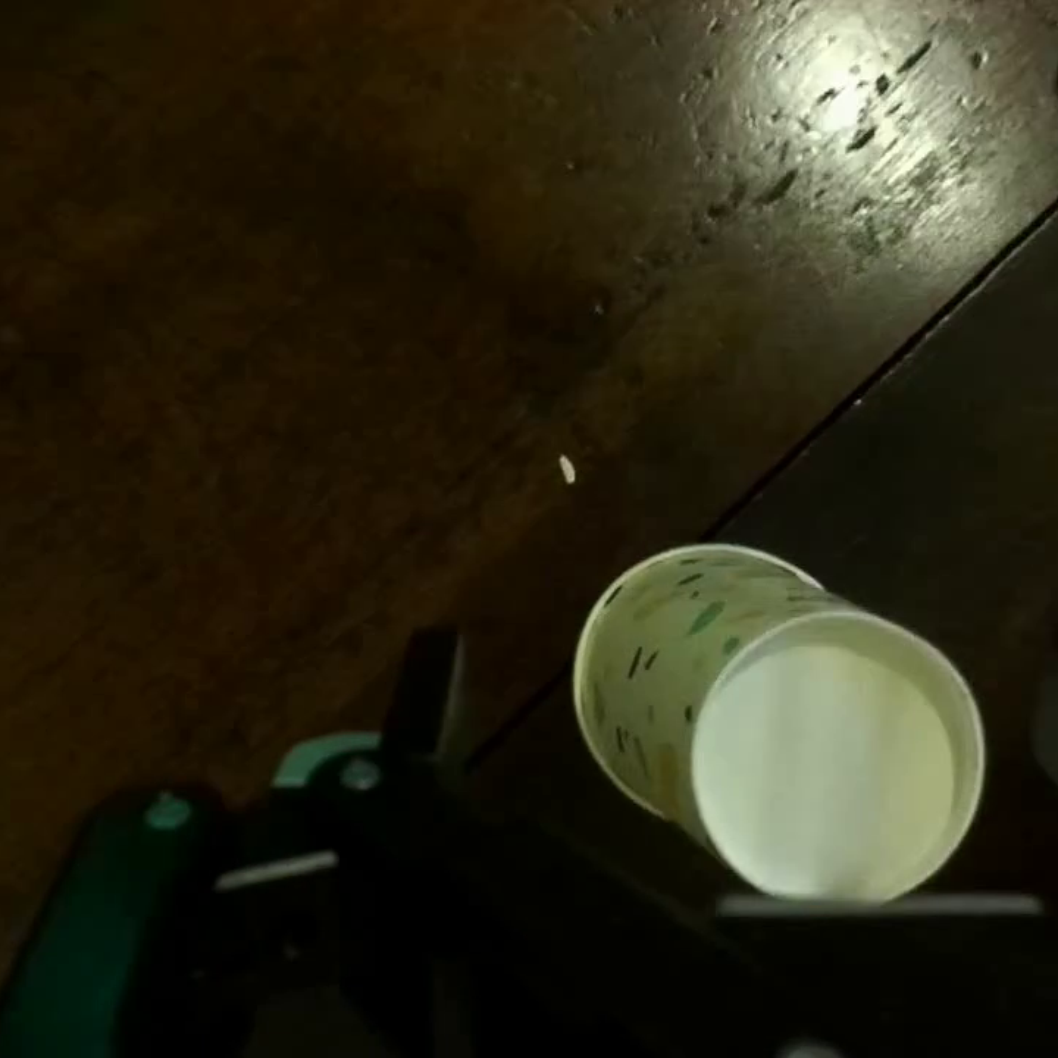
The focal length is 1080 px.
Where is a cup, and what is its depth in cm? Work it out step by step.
Position in the image: (776, 710)
Edge pixels: (698, 841), (855, 607)
Span in pixels = √((855 − 698)² + (841 − 607)²) = 282 px
Physical span ≈ 5.6 cm
Depth = focal length × physical span ÷ span in pixels = 1080 × 5.6 ÷ 282 = 21.4 cm
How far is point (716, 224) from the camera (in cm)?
33.4
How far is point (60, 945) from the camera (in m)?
0.089
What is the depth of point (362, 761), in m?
0.117
